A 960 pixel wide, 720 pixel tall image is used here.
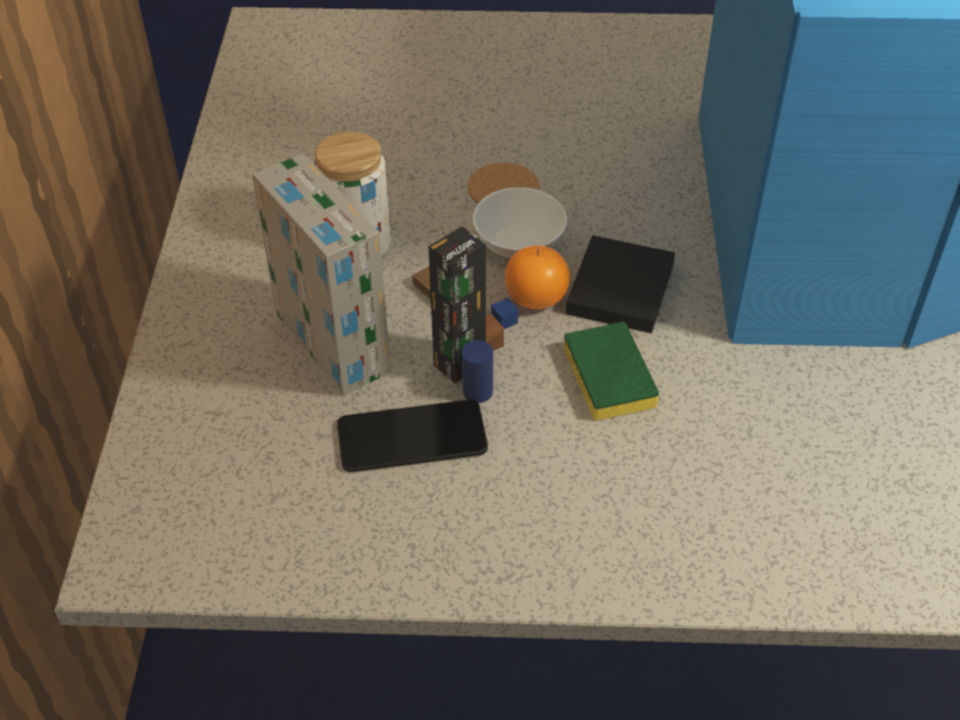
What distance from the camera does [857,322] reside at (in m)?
1.435

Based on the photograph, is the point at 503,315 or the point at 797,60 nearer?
the point at 797,60

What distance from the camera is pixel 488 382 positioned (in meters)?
1.390

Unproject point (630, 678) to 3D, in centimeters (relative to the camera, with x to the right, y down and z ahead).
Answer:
(23.7, 50.2, 201.0)

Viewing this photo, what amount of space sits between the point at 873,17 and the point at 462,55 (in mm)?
814

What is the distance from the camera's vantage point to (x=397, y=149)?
1.709 meters

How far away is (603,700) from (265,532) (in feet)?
2.881

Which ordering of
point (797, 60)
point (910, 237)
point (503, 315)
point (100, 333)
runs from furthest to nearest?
point (100, 333) → point (503, 315) → point (910, 237) → point (797, 60)

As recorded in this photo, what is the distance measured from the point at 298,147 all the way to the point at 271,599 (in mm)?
702

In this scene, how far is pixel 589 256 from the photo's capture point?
153.5cm

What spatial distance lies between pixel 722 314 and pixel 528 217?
27.6cm

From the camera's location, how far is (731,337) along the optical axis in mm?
1472

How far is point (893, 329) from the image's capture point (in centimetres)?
144.2

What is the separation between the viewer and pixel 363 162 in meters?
1.462

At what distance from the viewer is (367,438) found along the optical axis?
4.480 feet

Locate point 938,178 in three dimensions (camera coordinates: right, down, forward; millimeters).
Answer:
(460, -182, 1280)

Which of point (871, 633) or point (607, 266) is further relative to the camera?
point (607, 266)
